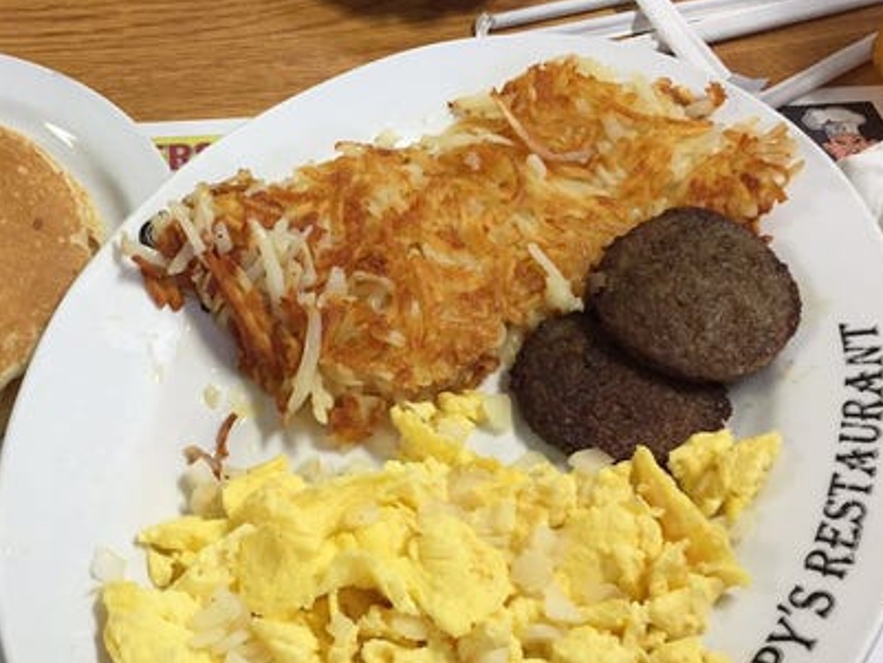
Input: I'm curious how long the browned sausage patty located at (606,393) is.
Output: Probably 66 mm.
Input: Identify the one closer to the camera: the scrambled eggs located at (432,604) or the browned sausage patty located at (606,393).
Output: The scrambled eggs sits closer.
